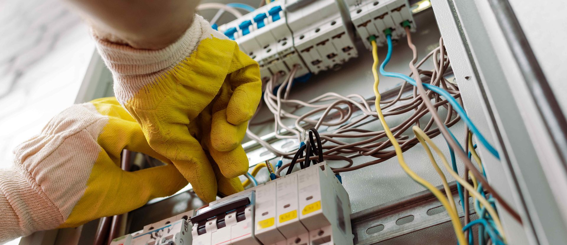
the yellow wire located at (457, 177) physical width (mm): 4
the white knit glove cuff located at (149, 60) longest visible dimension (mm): 105
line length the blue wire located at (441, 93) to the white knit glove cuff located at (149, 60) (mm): 261
